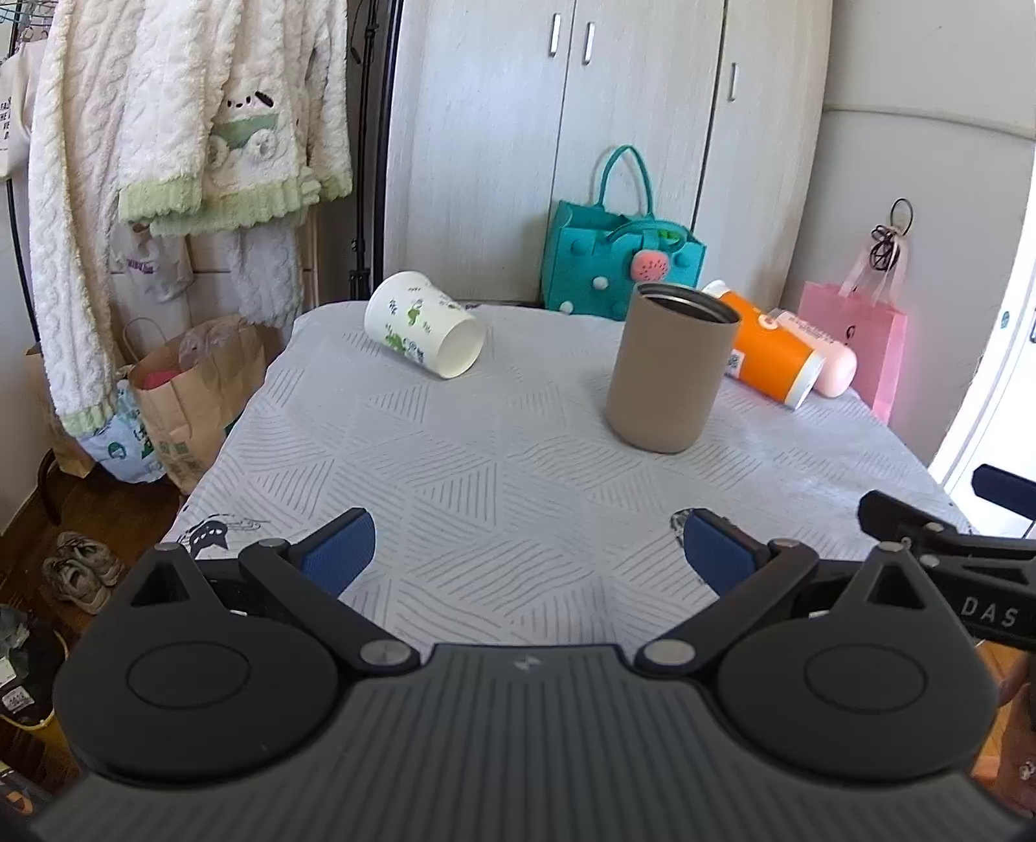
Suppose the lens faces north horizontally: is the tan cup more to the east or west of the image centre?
east
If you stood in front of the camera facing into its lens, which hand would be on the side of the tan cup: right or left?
left
